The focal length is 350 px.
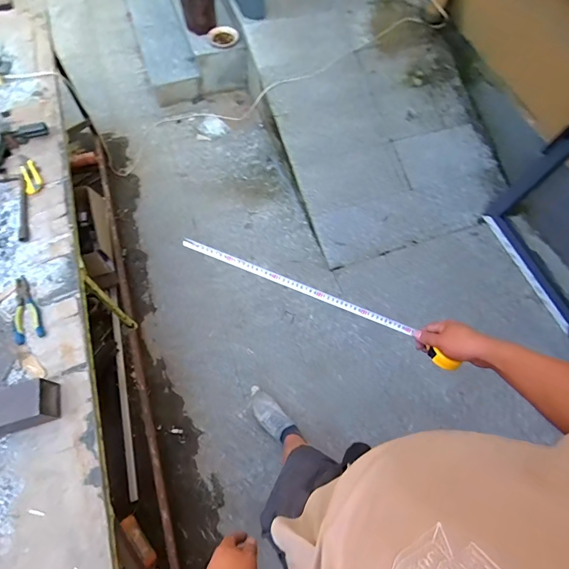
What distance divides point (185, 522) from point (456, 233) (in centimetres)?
187.3

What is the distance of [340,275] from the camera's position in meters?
1.75

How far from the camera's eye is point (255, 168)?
2076 millimetres

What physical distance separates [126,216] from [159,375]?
2.897ft

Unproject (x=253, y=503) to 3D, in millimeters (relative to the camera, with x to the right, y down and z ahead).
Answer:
(-115, 811, 1308)

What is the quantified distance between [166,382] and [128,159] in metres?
1.35

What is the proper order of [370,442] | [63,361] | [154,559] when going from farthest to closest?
[370,442] > [154,559] > [63,361]

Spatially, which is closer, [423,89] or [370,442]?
[370,442]

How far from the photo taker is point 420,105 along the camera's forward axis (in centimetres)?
223.7

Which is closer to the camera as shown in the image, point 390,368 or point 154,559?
point 154,559

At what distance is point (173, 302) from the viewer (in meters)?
1.65

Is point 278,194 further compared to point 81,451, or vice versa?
point 278,194

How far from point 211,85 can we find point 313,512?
2445 mm

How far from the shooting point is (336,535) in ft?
1.21

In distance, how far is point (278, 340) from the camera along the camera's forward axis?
5.253 ft

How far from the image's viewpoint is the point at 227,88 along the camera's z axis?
2.33 m

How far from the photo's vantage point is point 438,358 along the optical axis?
2.274 ft

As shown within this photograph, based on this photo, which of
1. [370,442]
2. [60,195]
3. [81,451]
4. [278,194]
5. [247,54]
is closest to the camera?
[81,451]

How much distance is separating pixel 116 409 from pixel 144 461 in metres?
0.23

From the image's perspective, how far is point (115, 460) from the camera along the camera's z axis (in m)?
1.31

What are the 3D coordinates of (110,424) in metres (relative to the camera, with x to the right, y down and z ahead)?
(-0.671, 0.539, 1.363)

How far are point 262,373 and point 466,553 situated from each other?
1346 millimetres

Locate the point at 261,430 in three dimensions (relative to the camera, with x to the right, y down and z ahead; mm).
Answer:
(-93, 593, 1432)
